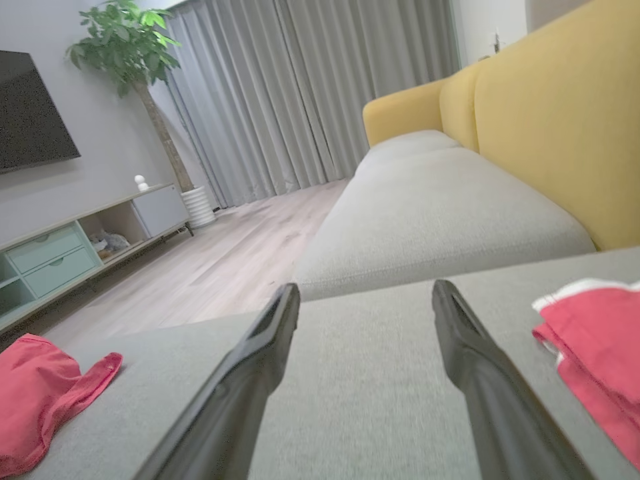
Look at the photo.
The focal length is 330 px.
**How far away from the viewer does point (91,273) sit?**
7.2 ft

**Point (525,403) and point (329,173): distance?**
12.6 ft

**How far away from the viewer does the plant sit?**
9.3 ft

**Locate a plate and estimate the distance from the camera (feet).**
no plate in this image

